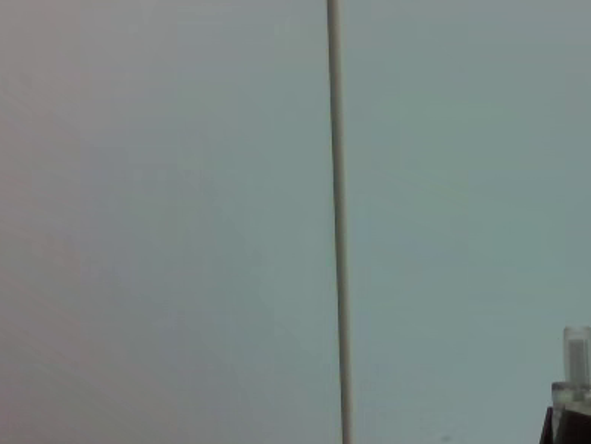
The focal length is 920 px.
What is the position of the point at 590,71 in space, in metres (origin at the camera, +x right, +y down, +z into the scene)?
(0.208, -0.106, 0.645)

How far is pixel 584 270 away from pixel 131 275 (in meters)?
0.337

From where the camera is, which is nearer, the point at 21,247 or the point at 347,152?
the point at 21,247

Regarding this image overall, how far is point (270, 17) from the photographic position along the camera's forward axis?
477mm

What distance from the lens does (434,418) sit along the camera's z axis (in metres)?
0.519

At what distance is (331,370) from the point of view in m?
0.478

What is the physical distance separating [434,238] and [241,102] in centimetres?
14.6

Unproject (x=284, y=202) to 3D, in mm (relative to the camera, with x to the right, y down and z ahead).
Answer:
(-6, -10, 470)

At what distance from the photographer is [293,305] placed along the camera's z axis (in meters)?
0.468

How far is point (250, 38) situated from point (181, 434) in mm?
196

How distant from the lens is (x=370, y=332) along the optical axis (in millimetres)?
496

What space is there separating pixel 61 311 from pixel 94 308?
0.048 feet

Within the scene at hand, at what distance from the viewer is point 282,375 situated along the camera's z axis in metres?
0.460

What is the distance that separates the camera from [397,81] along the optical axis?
52.7 cm

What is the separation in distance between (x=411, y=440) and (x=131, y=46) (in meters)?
0.256

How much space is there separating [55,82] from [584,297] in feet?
1.250

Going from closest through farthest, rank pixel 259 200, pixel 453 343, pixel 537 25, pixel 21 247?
pixel 21 247 < pixel 259 200 < pixel 453 343 < pixel 537 25

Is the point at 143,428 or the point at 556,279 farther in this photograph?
the point at 556,279

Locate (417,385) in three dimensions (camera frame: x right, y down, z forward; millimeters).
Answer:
(69, 92, 514)

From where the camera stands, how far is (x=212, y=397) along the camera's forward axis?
436 millimetres

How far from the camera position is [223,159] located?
45.2 centimetres

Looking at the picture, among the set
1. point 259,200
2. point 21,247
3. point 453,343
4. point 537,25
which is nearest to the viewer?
point 21,247
